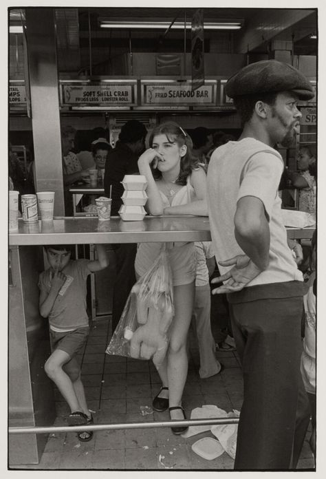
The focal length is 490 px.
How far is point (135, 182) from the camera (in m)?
2.834
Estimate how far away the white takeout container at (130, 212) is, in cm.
285.9
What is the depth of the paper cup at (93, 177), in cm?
593.8
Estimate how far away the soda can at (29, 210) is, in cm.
277.3
